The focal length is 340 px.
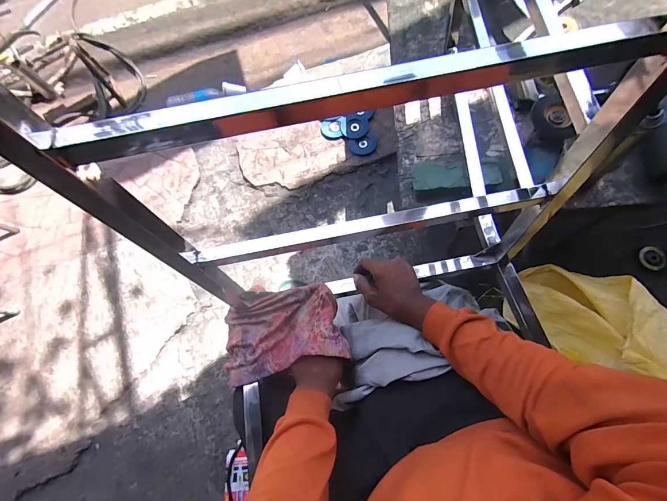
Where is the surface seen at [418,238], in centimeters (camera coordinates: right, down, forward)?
(27.9, -3.9, 108.1)

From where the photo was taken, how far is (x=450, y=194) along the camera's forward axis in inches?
27.12

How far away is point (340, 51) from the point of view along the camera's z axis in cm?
154.7

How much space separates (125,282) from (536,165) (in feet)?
3.94

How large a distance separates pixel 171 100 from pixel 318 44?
0.69 m

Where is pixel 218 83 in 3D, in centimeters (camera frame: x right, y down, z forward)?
(-50.5, -74.0, 156.8)

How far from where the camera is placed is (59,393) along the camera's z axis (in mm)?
1057

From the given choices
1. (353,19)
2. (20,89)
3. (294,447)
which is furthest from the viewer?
(353,19)

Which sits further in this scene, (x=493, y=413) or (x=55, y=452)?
(x=55, y=452)

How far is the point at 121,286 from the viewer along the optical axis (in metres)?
1.13

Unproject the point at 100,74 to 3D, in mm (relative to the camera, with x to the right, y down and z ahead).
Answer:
(-968, -735, 1513)

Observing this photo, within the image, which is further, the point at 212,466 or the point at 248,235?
the point at 248,235

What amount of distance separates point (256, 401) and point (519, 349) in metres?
0.39

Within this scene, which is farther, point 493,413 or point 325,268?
point 325,268

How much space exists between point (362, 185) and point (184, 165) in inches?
25.68

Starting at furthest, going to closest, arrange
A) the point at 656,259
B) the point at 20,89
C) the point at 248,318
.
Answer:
the point at 20,89 → the point at 656,259 → the point at 248,318

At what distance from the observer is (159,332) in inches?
42.93

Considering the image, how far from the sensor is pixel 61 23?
1.71 metres

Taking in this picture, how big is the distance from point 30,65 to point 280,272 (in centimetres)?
124.4

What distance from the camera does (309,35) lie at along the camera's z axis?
1583 mm

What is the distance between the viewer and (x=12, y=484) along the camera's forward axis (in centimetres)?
99.6

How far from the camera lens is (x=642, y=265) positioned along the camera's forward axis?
0.94m

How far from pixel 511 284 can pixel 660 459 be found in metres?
0.37
